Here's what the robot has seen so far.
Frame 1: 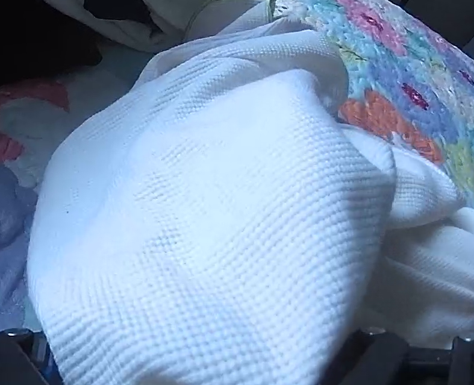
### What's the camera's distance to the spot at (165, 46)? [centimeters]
38.9cm.

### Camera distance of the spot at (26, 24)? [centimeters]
29.2cm.

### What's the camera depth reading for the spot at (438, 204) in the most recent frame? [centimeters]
23.5cm.

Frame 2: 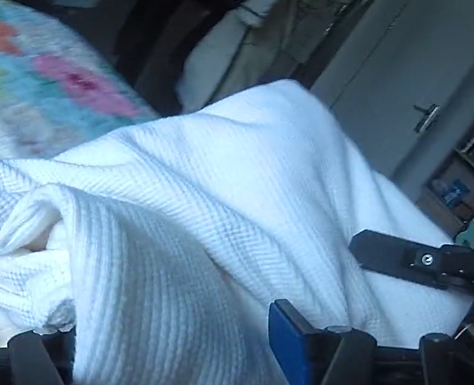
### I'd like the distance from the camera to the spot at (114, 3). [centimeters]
122.9cm.

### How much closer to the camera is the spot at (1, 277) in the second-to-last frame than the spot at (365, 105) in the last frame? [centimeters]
261.5cm.

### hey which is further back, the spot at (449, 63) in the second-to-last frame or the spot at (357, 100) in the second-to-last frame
The spot at (449, 63) in the second-to-last frame.

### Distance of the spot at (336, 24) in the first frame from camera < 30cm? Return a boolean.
False

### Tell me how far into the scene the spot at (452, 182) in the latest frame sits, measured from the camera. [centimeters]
250.8cm.

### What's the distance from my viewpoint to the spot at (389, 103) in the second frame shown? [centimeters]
270.5cm.

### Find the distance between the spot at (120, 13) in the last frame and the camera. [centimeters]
127.9cm.

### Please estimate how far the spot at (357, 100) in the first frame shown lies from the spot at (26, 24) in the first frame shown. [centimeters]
34.9cm.

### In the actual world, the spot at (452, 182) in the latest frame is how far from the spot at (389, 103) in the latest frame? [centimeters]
62.2cm.

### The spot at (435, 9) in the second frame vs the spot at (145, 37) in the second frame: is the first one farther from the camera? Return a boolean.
True

